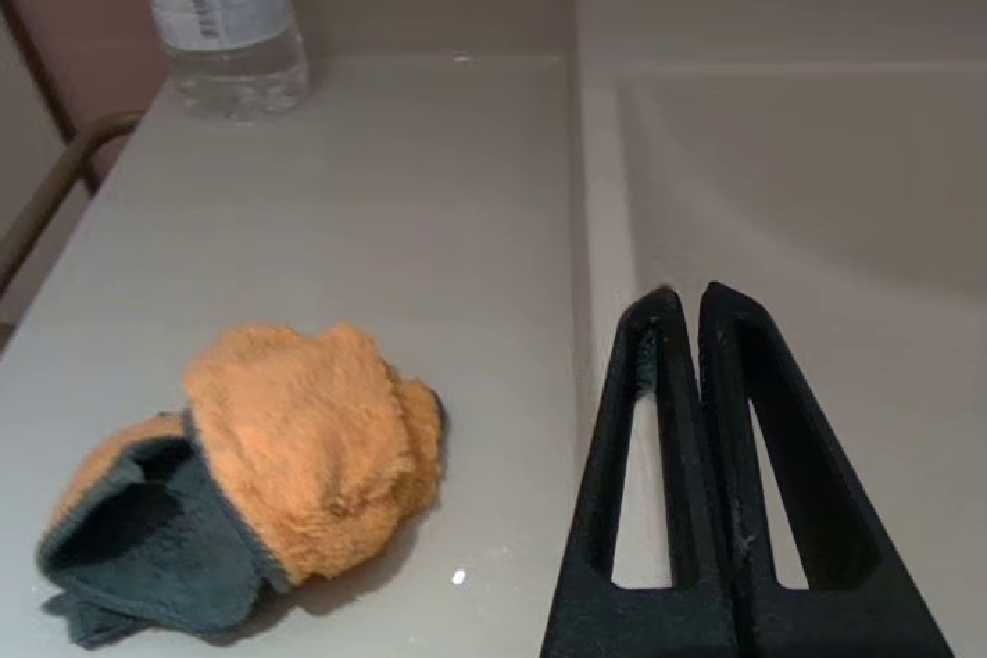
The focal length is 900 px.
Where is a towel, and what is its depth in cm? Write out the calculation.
Pixel: (236, 499)
Edge pixels: (77, 642), (389, 364)
Apparent size = √((389 - 77)² + (642 - 364)²) = 418 px
True size ≈ 11.8 cm
Distance = focal length × true size / apparent size = 900 × 11.8 / 418 = 25.4 cm
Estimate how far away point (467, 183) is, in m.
0.429
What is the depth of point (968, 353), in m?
0.426
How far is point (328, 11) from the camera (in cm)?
49.6
